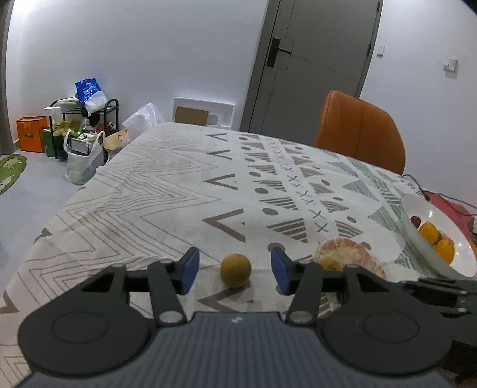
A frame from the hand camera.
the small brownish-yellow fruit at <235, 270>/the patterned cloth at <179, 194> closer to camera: the small brownish-yellow fruit
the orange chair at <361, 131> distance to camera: 0.74 m
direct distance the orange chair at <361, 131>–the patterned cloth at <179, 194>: 0.78 m
